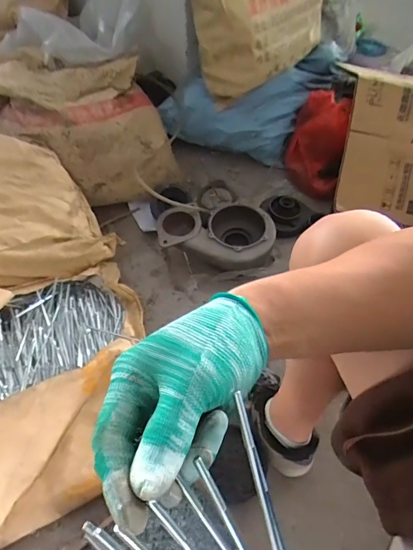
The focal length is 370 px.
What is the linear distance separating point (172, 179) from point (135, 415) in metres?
0.891

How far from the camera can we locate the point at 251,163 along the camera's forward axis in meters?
1.149

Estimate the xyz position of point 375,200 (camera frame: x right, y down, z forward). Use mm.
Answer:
(432, -191, 946)

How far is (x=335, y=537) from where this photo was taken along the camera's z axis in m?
0.642

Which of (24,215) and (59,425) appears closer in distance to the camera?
(59,425)

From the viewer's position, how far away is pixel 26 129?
886 mm

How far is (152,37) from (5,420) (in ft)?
3.508

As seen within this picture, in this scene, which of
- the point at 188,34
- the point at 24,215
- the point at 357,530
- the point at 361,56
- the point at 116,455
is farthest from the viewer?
the point at 361,56

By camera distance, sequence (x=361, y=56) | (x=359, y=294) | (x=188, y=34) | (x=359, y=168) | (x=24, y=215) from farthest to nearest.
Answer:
(x=361, y=56), (x=188, y=34), (x=359, y=168), (x=24, y=215), (x=359, y=294)

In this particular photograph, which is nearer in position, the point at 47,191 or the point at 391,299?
the point at 391,299

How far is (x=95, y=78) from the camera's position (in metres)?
0.912

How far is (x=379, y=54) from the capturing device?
4.408 feet

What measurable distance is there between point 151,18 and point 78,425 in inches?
41.83

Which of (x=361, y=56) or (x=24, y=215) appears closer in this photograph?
(x=24, y=215)

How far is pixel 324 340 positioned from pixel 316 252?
0.530ft

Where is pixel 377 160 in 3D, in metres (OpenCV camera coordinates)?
(0.418, -0.280, 0.903)

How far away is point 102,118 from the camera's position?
2.965 feet

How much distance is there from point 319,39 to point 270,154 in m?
0.358

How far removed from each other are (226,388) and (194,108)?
1.044 m

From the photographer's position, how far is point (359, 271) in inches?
11.64

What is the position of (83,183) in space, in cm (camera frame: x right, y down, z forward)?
(-31.0, -23.2, 93.3)

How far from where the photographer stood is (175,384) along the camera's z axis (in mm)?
214

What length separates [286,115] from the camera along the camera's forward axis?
106.1 centimetres
